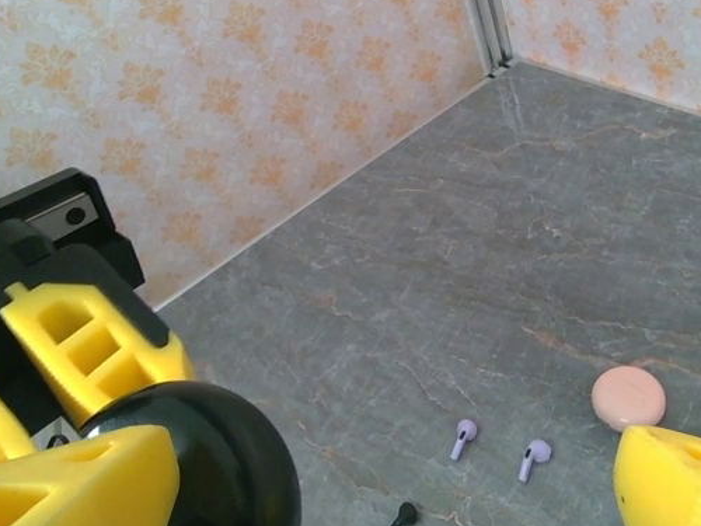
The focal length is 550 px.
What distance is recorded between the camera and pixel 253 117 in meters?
0.740

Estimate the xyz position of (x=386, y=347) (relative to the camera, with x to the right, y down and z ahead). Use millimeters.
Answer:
(35, 80, 524)

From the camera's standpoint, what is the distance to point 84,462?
0.265ft

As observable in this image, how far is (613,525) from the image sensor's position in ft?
1.138

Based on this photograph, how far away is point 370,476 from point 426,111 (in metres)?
0.592

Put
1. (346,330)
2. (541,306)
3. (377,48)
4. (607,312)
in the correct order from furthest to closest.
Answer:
(377,48)
(346,330)
(541,306)
(607,312)

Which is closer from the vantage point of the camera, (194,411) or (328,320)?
(194,411)

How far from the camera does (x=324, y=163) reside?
82.2 centimetres

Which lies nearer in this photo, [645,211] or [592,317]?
[592,317]

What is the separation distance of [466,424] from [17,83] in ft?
1.904

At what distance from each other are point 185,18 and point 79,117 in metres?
0.168

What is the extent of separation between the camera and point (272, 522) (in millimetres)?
105

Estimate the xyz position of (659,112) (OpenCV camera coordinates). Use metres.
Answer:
(0.350, -0.170, 0.587)

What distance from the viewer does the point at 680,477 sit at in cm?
7.1

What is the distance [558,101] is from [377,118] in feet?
0.882

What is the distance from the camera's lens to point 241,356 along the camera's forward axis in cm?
59.8

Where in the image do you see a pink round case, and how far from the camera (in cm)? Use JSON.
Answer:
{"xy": [628, 396], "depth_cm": 37.8}

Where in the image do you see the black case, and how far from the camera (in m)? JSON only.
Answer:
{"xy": [206, 488], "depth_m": 0.105}

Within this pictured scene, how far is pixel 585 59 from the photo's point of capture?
69.7 centimetres
